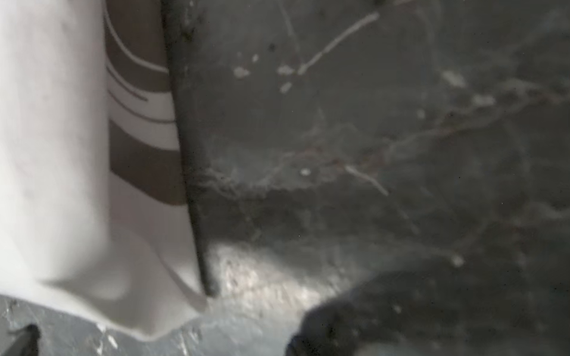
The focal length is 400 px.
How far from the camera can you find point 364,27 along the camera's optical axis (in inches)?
3.15

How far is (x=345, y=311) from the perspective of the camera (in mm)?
99

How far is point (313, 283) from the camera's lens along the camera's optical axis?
10.0 cm

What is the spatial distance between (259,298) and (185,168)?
0.116ft

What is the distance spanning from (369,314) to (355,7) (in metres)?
0.059

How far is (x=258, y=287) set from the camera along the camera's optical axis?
0.106 m

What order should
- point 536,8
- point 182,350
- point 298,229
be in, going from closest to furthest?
point 536,8
point 298,229
point 182,350

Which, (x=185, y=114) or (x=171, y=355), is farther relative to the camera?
(x=171, y=355)

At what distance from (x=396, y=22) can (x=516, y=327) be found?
0.177ft

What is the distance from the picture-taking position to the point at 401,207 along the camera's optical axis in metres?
0.088

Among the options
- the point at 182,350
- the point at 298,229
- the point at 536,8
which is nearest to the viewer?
the point at 536,8

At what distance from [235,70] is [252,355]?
0.069m

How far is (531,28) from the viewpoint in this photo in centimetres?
7.3

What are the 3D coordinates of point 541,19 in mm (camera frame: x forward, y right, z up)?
(72, 38, 23)

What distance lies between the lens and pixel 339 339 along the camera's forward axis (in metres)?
0.102

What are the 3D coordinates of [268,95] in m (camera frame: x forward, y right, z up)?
(0.090, -0.004, 0.017)

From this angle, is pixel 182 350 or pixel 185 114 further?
pixel 182 350

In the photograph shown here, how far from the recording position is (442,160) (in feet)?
0.272

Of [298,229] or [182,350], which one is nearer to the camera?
[298,229]

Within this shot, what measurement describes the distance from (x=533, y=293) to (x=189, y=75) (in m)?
0.076

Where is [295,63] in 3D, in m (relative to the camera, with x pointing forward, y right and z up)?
(0.086, 0.002, 0.023)

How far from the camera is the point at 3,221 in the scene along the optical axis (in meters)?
0.072
